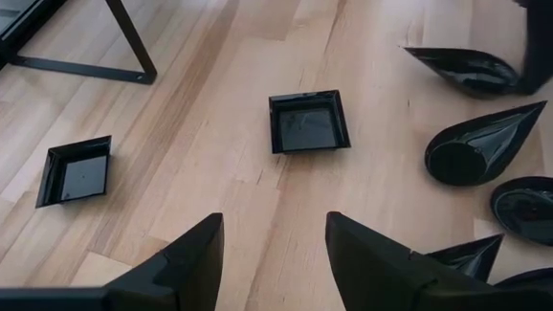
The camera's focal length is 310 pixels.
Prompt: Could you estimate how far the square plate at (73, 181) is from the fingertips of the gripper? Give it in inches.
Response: About 9.5 inches.

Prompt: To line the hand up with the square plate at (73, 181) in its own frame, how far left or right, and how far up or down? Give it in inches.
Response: Left 6.7 inches, down 1.8 inches.

